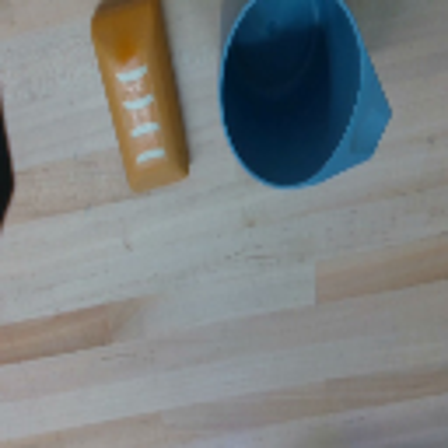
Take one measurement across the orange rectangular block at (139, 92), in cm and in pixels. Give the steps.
Real size ≈ 4.5 cm
Edge pixels: (110, 98), (175, 86)
Apparent size = sqrt((175 - 110)^2 + (98 - 86)^2) = 66 px
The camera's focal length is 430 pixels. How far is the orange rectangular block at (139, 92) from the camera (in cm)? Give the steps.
Depth = focal length * real size / apparent size = 430 * 4.5 / 66 = 29.3 cm
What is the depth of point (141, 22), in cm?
28.7
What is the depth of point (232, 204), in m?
0.353
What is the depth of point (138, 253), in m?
0.370
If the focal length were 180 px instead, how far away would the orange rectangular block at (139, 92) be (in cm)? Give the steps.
Depth = focal length * real size / apparent size = 180 * 4.5 / 66 = 12.3 cm
